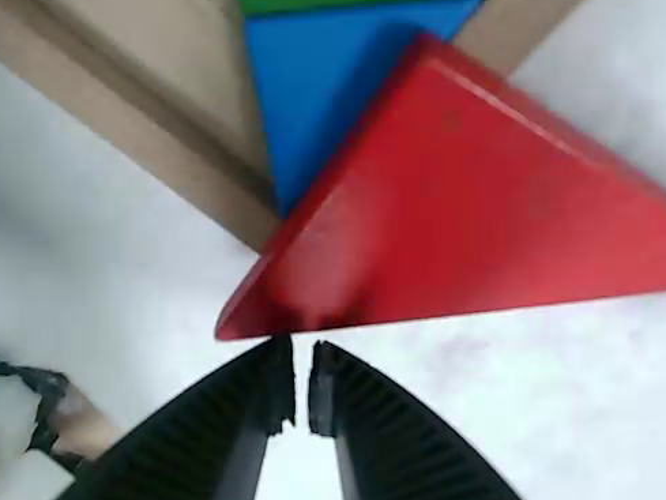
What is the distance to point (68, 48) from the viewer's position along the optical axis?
0.105 m

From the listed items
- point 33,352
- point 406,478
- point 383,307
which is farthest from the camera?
point 33,352

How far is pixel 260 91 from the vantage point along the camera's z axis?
101 mm

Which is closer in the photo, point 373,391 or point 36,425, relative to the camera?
point 373,391

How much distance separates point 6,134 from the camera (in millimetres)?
124

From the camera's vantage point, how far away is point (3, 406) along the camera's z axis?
158 millimetres

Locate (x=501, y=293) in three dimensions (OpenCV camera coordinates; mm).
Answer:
(30, 8, 112)

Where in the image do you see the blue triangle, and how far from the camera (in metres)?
[331,72], 0.097 metres

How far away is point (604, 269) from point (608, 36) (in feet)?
0.121

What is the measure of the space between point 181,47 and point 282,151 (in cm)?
2.5

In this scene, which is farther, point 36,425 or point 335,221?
point 36,425

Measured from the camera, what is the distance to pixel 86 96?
0.106 metres

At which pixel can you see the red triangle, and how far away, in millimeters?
(474, 222), 102 millimeters

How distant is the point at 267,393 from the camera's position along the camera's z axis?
0.116 meters

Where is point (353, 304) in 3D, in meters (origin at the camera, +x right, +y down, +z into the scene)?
(0.004, 0.010, 0.117)

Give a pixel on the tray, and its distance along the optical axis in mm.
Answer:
(81,87), 106 mm

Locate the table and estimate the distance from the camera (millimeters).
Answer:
(583,387), 134 millimeters

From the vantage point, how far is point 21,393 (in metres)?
0.163

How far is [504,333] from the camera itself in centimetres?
13.1

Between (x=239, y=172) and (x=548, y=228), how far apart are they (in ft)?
0.180
